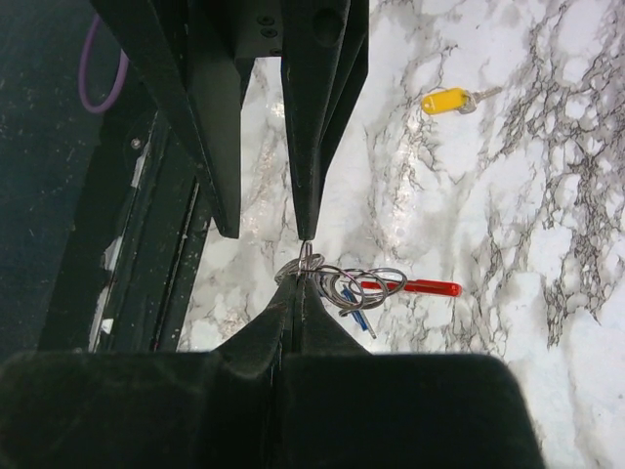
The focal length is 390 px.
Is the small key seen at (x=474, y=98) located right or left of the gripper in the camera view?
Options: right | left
right
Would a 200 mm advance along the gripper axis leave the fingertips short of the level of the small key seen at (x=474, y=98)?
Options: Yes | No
Yes
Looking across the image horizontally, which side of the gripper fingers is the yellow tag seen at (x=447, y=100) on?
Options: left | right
right
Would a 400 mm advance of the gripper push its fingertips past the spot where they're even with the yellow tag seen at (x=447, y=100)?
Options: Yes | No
Yes
